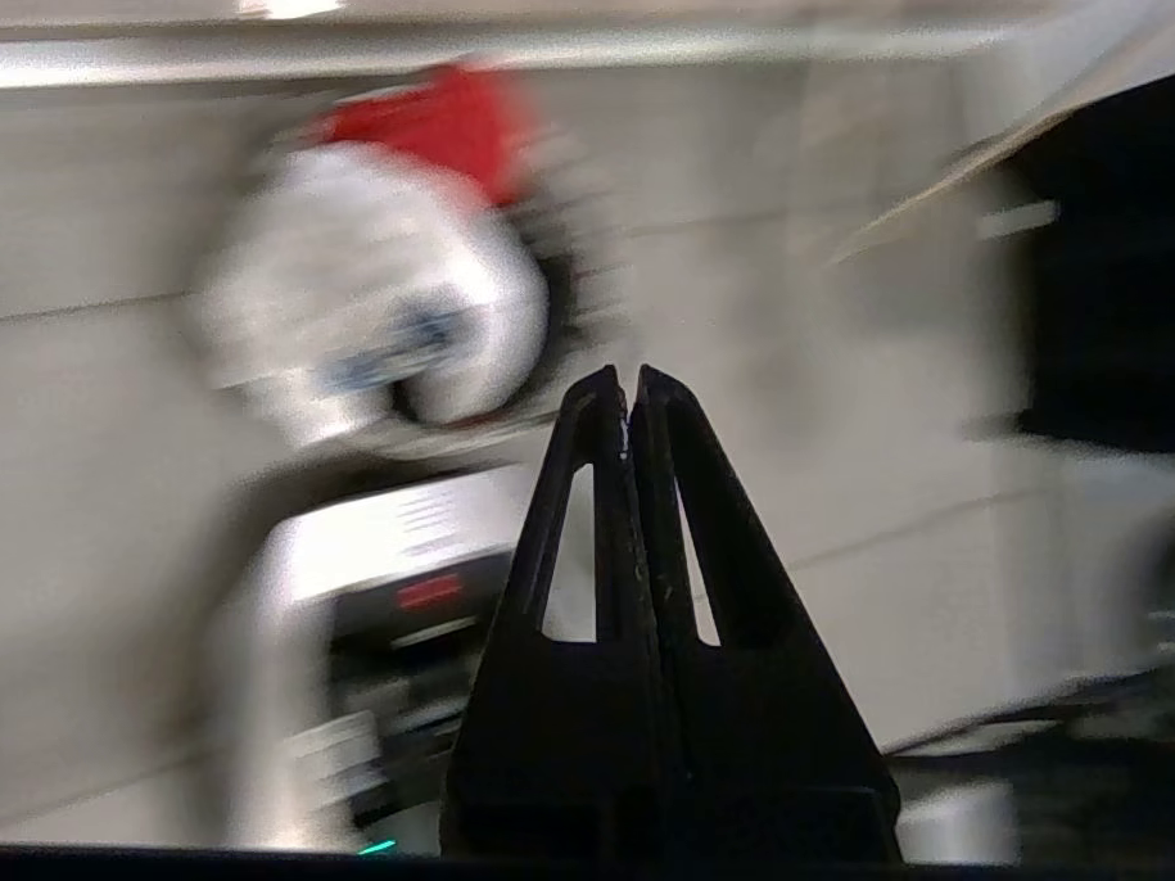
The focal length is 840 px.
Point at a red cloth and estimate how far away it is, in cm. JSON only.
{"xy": [451, 121], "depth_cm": 82.3}
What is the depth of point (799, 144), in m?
1.445
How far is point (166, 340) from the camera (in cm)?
109.3
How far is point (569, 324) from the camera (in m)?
0.909
